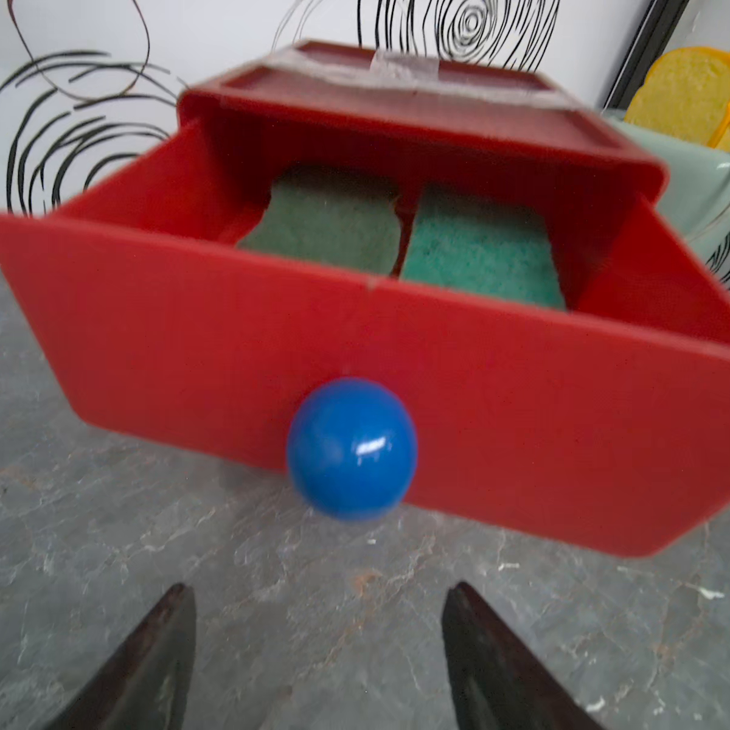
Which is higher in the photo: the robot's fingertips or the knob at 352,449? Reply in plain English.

The knob at 352,449 is higher in the photo.

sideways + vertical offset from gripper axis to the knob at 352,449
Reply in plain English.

The alignment correction needed for the knob at 352,449 in gripper coordinates is 0.7 cm to the right and 3.5 cm up.

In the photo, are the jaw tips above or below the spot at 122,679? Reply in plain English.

The jaw tips appear above the spot at 122,679 in the photo.

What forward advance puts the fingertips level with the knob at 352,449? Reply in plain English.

0.7 cm or so.

